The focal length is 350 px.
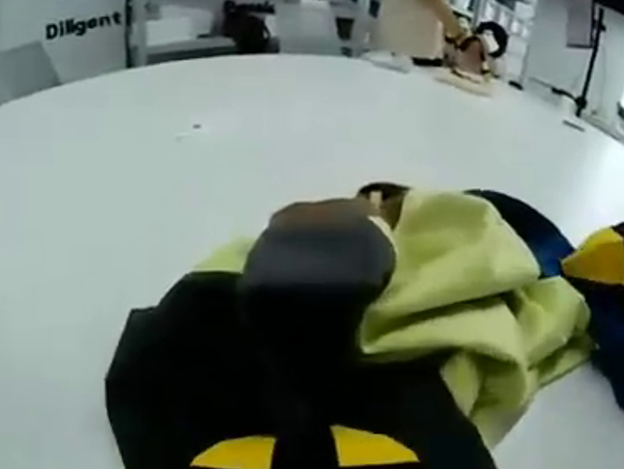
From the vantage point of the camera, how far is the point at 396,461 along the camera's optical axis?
7.4 cm

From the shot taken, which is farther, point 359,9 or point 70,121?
point 359,9

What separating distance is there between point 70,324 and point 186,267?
0.248 feet

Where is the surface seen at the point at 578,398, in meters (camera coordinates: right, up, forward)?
(0.156, -0.088, 0.145)

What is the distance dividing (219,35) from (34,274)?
2295 mm

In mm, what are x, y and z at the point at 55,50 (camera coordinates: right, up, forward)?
(-1637, 1267, 1633)

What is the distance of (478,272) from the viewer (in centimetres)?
14.3

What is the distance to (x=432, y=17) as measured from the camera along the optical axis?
1.12 meters

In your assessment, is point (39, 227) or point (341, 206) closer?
point (341, 206)

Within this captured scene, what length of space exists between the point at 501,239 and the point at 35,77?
199.5 cm

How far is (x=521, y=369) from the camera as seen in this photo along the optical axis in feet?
0.37

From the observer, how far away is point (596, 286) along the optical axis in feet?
0.54

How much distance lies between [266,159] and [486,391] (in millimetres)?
271

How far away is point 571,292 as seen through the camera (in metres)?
0.16

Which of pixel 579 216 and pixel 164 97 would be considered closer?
pixel 579 216

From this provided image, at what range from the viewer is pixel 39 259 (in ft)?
0.62

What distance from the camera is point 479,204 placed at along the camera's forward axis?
0.18 m

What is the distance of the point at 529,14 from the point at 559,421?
17.460 feet

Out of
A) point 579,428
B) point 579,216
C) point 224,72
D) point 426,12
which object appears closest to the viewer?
point 579,428

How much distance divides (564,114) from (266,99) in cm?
143.3

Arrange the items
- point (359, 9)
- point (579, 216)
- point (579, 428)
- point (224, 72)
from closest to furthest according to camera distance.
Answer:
1. point (579, 428)
2. point (579, 216)
3. point (224, 72)
4. point (359, 9)

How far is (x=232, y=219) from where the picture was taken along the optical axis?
24.3cm

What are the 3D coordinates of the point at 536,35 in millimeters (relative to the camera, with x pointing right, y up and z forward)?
(2950, 2722, 3447)
